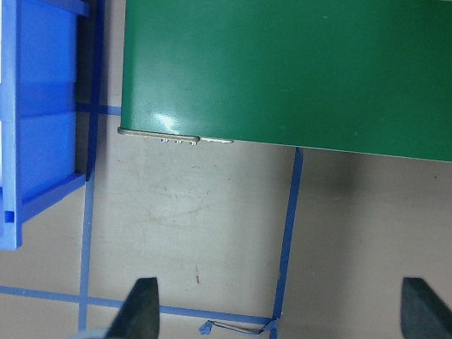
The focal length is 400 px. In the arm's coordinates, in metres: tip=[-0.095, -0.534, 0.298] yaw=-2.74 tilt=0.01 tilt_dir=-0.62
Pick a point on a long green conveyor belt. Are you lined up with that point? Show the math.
Long green conveyor belt: pixel (312, 67)
Where the gripper would land: (266, 164)
Offset right in the picture ≈ 0.044 m
Offset up in the picture ≈ 0.104 m
Picture right, in the arm's axes = (cos(yaw), sin(yaw)) = (cos(-2.74), sin(-2.74)) = (-0.920, -0.391)
Picture up, in the arm's axes = (-sin(yaw), cos(yaw)) = (0.391, -0.920)
Move = offset right × picture right + offset up × picture up = 0.044 × (-0.920, -0.391) + 0.104 × (0.391, -0.920) = (0.000, -0.113) m
New position = tip + move = (-0.095, -0.534) + (0.000, -0.113) = (-0.095, -0.647) m
Distance to move = √(0.000² + (-0.113)²) = 0.113 m
Lined up (within 0.02 m)? 0.113 ≥ 0.02, so no
